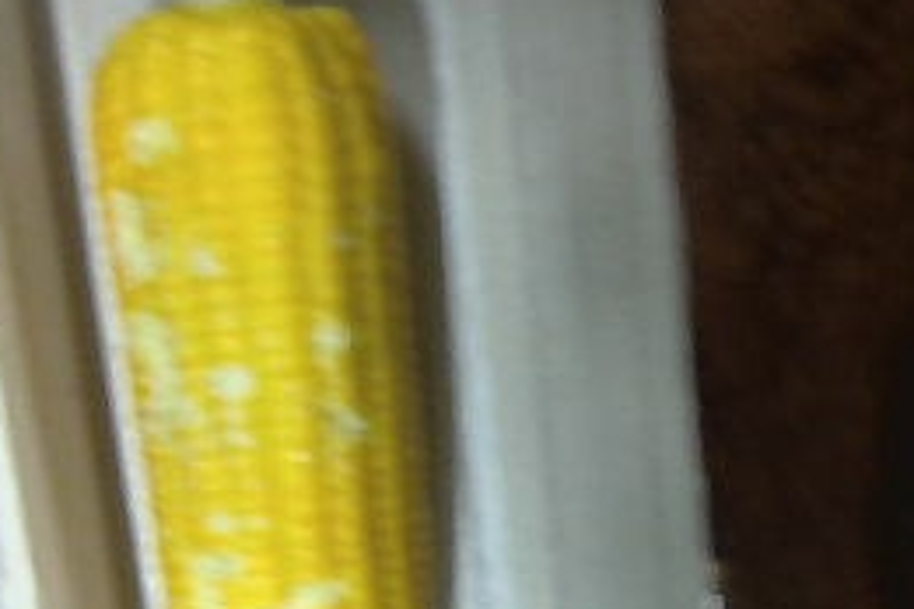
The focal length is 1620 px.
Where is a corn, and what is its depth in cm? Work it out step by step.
Pixel: (243, 162)
Edges: (147, 495), (426, 464)
Size in pixels = √((426 − 147)² + (495 − 464)²) = 281 px
True size ≈ 4.6 cm
Distance = focal length × true size / size in pixels = 1620 × 4.6 / 281 = 26.5 cm
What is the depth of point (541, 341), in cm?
31.2
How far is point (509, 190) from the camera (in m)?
0.305
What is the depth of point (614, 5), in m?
0.298
